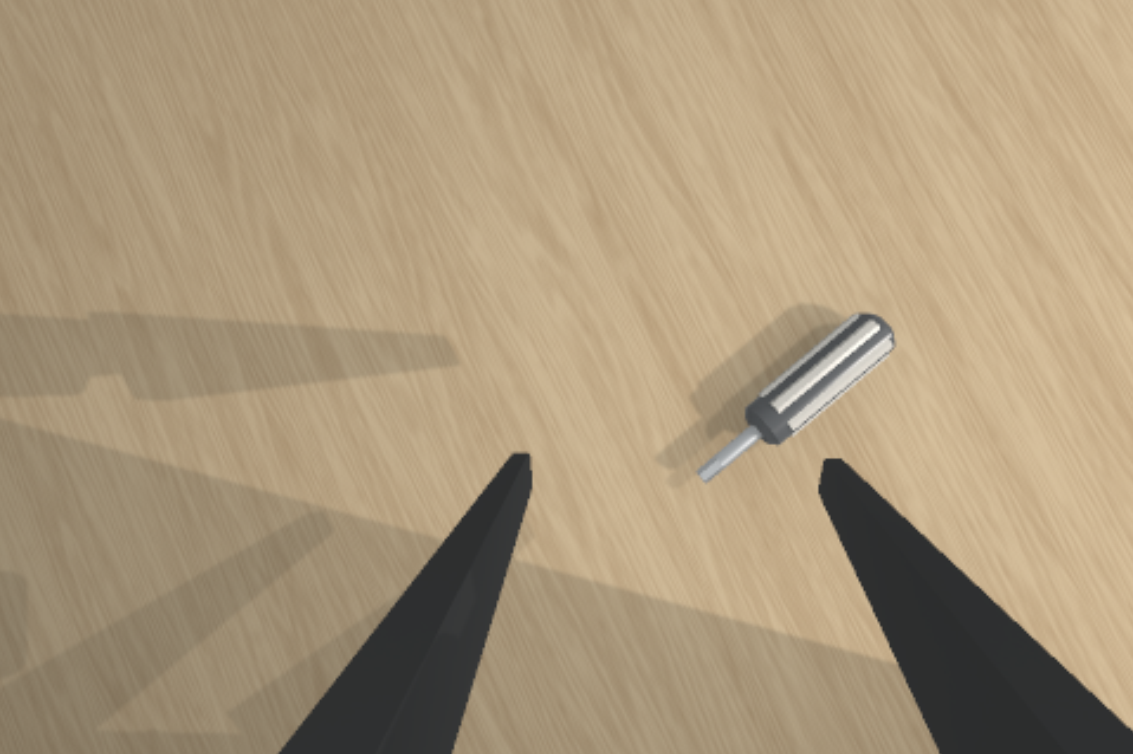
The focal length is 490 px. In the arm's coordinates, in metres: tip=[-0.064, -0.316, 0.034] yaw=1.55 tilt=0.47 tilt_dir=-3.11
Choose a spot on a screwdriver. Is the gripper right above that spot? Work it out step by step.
Screwdriver: pixel (810, 386)
Spot straight below the gripper: (665, 448)
Error right in the image: about 0.056 m
Error up in the image: about 0.027 m
Image right, in the arm's axes = (cos(yaw), sin(yaw)) = (cos(1.55), sin(1.55)) = (0.021, 1.000)
Image up, in the arm's axes = (-sin(yaw), cos(yaw)) = (-1.000, 0.021)
Move = error right * image right + error up * image up = 0.056 * (0.021, 1.000) + 0.027 * (-1.000, 0.021) = (-0.026, 0.057) m
Goal = tip + move = (-0.064, -0.316) + (-0.026, 0.057) = (-0.090, -0.259) m
Distance to move = sqrt((-0.026)^2 + 0.057^2) = 0.063 m
Lined up (within 0.02 m)? 0.063 >= 0.02, so no
